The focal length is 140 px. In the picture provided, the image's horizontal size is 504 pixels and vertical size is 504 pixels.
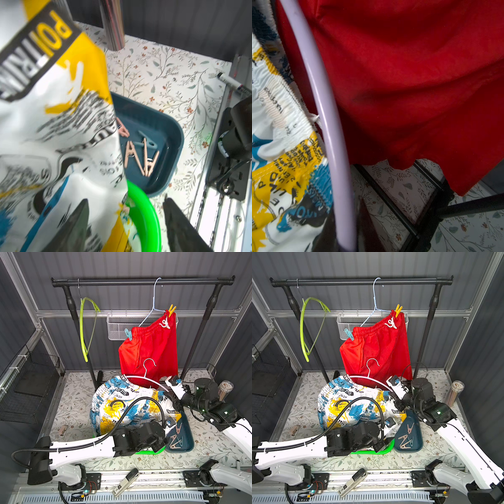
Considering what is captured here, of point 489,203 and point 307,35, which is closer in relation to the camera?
point 307,35

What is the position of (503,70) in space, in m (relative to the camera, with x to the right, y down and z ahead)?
(0.161, -0.069, 0.222)

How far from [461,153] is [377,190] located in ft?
0.73

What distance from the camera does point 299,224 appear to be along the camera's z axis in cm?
8.7

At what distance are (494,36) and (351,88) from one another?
171mm

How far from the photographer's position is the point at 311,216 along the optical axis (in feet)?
0.22

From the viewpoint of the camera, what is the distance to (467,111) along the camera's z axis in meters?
0.30

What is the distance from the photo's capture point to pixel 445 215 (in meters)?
0.39

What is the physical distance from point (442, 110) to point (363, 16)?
184mm

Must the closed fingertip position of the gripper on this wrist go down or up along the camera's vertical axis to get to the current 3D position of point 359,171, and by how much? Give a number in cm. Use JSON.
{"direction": "down", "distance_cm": 7.9}

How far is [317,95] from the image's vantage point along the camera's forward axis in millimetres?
63

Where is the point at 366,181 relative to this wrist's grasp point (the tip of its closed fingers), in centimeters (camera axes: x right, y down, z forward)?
(-1.9, 10.7, 33.4)

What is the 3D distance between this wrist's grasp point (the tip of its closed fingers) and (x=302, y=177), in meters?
0.04

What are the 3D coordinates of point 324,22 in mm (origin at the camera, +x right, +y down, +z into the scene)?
(-56, -101, 137)

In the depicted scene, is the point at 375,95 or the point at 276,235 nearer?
the point at 276,235

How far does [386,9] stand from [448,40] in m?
0.09

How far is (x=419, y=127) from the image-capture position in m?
0.29

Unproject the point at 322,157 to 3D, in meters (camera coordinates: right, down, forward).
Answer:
(-0.038, 0.020, 0.090)

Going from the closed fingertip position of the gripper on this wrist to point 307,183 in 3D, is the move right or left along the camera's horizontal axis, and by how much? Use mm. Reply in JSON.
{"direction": "left", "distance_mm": 31}

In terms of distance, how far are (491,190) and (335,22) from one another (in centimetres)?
67.9

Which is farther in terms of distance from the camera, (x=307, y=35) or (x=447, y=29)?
(x=447, y=29)

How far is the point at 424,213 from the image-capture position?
437mm

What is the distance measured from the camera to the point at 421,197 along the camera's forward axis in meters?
0.46

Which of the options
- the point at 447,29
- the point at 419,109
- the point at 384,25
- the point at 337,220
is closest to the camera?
the point at 337,220

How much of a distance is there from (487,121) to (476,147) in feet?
0.20

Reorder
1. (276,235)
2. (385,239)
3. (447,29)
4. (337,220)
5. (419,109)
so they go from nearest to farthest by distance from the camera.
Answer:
(337,220)
(276,235)
(447,29)
(419,109)
(385,239)

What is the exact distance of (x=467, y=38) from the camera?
7.29 inches
